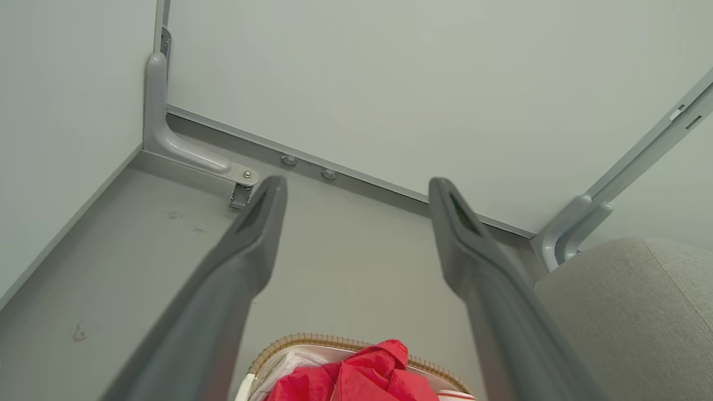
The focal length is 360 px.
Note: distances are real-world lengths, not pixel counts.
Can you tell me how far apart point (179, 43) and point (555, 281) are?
2.627 ft

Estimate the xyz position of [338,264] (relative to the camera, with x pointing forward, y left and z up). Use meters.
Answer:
(0.695, 0.035, -0.122)

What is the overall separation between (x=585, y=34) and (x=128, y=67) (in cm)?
72.4

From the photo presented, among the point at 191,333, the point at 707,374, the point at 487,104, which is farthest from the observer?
the point at 487,104

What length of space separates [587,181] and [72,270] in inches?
39.00

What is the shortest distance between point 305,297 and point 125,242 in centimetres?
30.4

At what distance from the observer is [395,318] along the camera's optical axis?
665 mm

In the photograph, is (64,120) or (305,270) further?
(305,270)

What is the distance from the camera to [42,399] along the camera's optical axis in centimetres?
39.0

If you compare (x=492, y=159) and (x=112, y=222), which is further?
(x=492, y=159)

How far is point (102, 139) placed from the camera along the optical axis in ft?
1.488

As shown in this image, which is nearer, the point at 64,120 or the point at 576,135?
the point at 64,120

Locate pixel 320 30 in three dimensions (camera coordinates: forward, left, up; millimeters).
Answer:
(582, 60, 295)

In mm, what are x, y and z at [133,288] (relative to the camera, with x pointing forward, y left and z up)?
(510, 325, -130)

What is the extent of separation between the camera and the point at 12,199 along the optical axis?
0.325 meters

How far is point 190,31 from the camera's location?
1.912 ft

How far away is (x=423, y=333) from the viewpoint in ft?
2.183

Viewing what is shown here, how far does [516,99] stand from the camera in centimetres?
66.6

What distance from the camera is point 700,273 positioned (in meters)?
0.507

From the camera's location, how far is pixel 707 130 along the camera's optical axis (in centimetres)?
70.2

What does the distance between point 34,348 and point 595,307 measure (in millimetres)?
775

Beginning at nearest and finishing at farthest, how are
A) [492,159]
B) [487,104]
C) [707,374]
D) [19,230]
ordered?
[19,230] < [707,374] < [487,104] < [492,159]

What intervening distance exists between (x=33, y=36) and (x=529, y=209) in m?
0.921
